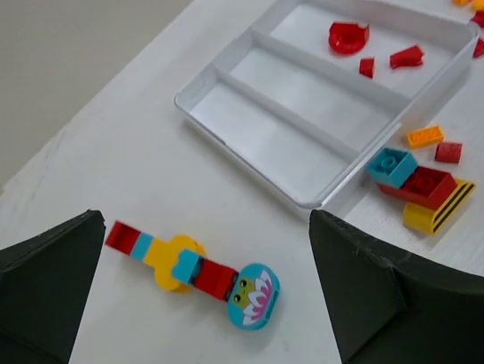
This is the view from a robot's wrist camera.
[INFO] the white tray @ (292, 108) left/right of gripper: right
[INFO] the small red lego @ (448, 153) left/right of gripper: right
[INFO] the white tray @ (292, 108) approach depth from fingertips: 273 mm
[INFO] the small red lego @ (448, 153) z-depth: 343 mm
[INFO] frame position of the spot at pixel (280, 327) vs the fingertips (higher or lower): lower
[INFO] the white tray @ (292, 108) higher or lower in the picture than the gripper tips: higher
